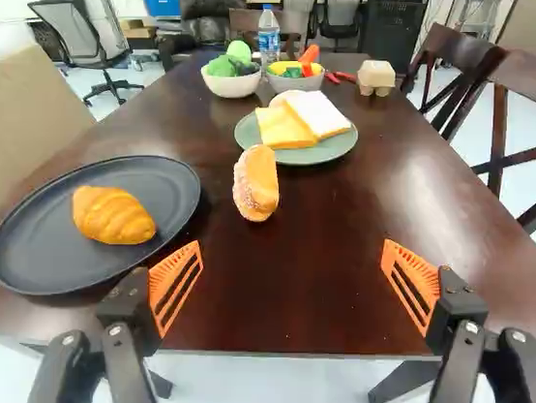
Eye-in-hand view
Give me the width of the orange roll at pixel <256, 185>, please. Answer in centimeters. 5.9 cm
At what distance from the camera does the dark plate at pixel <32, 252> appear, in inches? 10.8 in
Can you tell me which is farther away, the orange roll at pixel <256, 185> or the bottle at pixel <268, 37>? the bottle
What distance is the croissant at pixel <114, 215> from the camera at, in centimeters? 25.1 cm
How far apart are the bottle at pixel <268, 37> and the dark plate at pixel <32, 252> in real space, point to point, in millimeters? 661 mm
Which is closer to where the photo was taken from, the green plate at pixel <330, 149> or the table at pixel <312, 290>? the table
